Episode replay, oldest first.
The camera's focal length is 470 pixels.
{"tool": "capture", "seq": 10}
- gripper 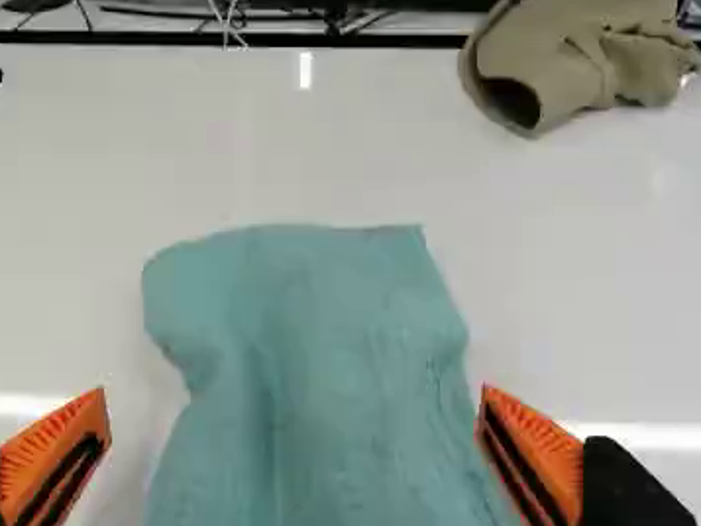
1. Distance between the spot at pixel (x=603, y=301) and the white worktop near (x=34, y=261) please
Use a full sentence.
The Euclidean distance from the spot at pixel (x=603, y=301) to the white worktop near (x=34, y=261) measures 0.360 m.
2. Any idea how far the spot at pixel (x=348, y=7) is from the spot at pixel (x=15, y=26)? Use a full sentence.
The spot at pixel (x=15, y=26) lies at a distance from the spot at pixel (x=348, y=7) of about 0.394 m.
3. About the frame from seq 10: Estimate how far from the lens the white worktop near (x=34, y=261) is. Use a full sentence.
Along the camera's viewing axis, the white worktop near (x=34, y=261) is 0.281 m out.
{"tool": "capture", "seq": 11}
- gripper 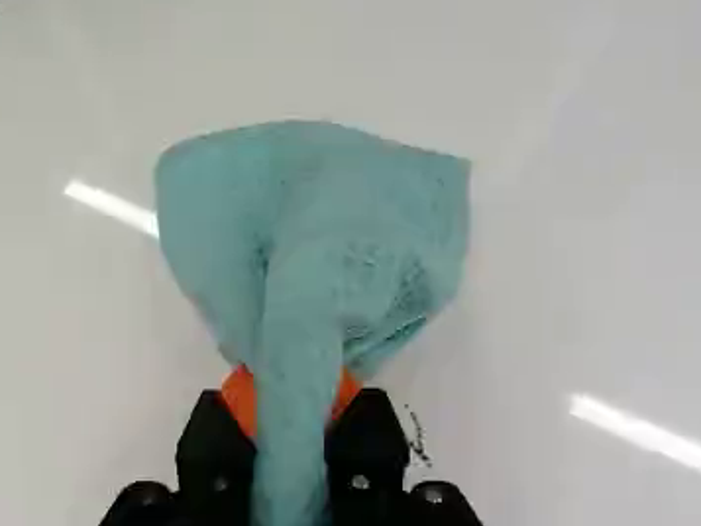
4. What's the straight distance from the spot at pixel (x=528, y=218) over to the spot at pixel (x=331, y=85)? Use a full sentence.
Measured point to point, the spot at pixel (x=528, y=218) and the spot at pixel (x=331, y=85) are 0.145 m apart.
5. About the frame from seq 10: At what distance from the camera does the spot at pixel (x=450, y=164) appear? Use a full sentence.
The distance between the camera and the spot at pixel (x=450, y=164) comes out to 0.399 m.
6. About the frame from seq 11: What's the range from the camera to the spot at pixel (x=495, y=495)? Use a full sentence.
The depth of the spot at pixel (x=495, y=495) is 0.197 m.
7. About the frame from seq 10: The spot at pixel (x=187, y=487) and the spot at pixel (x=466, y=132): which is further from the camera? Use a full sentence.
Out of the spot at pixel (x=187, y=487) and the spot at pixel (x=466, y=132), the one further from the camera is the spot at pixel (x=466, y=132).
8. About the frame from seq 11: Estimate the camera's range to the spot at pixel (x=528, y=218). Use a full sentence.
The spot at pixel (x=528, y=218) has a depth from the camera of 0.271 m.
